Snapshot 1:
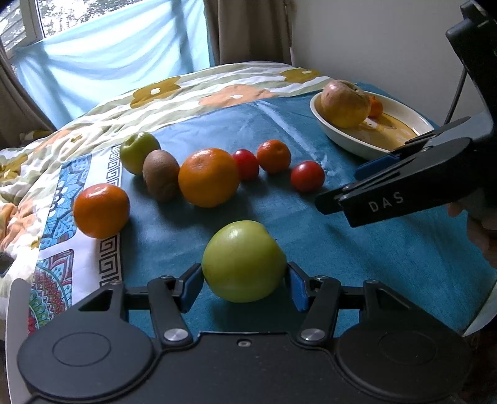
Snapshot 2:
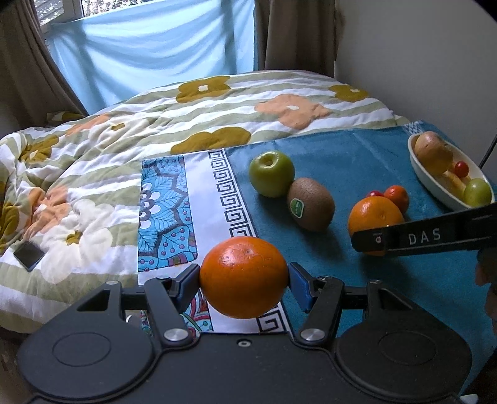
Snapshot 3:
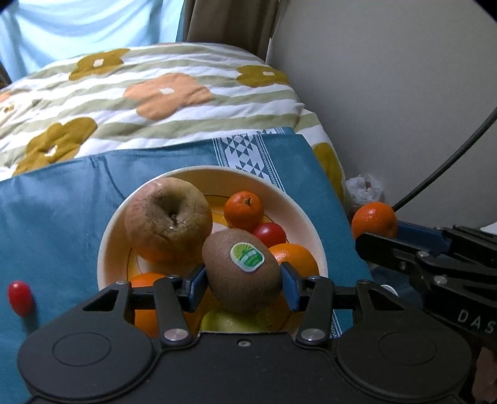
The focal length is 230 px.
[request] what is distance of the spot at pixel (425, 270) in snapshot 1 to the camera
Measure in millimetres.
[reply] Roughly 155 mm from the viewpoint.
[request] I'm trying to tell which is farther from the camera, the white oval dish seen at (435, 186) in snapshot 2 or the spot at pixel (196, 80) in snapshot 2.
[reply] The more distant is the spot at pixel (196, 80) in snapshot 2.
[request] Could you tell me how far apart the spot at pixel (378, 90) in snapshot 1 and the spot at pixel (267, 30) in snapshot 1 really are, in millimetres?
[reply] It comes to 1224 mm.
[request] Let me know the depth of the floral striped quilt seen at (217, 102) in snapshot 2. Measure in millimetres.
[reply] Somewhere near 893 mm.
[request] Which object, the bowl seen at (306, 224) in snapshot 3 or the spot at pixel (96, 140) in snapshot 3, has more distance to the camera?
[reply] The more distant is the spot at pixel (96, 140) in snapshot 3.
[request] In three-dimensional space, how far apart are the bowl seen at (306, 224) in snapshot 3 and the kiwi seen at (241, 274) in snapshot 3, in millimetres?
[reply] Estimated: 120 mm.
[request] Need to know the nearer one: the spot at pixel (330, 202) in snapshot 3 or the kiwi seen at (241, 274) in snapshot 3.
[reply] That would be the kiwi seen at (241, 274) in snapshot 3.
